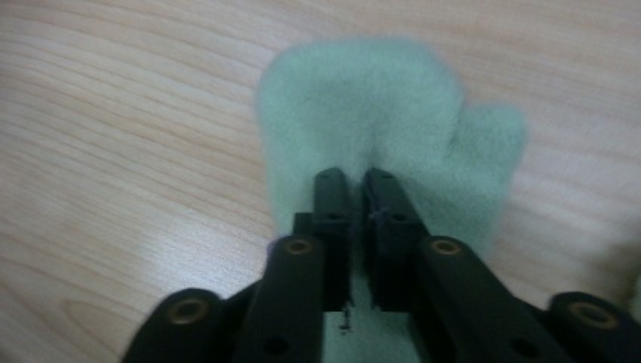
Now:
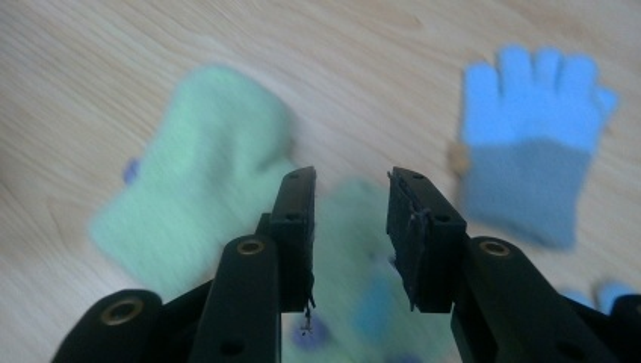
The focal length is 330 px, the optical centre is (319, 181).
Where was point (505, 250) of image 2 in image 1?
on the gripper
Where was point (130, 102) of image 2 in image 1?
[243, 191]
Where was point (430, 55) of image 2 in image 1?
out of view
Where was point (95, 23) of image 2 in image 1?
[148, 83]
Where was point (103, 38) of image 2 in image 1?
[167, 103]
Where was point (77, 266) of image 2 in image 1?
out of view
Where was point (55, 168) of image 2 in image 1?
hidden
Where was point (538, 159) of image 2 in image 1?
out of view
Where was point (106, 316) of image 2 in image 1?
on the gripper
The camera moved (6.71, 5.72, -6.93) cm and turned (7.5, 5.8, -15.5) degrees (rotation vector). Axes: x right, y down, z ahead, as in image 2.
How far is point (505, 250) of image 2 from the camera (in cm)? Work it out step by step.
Same point in image 1: it moves with the camera, so can't triangulate
Depth ≈ 7.0 cm
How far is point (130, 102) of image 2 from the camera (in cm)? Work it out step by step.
Same point in image 1: (243, 191)
Lens distortion: small
With the camera's turn undone = (243, 191) rotated by (-7.5, -5.8, 15.5) degrees = (201, 209)
Parallax in y = 209 - 102 = 107 px
Pixels from centre = 209 - 181 = 28 px
Depth = (focal length · move down - pixels from centre · move ahead) / parallax = (330 · 5.72 - 28 · (-6.93)) / 107 = (1887.6 - (-194.04)) / 107 = 2081.64 / 107 = 19.5 cm
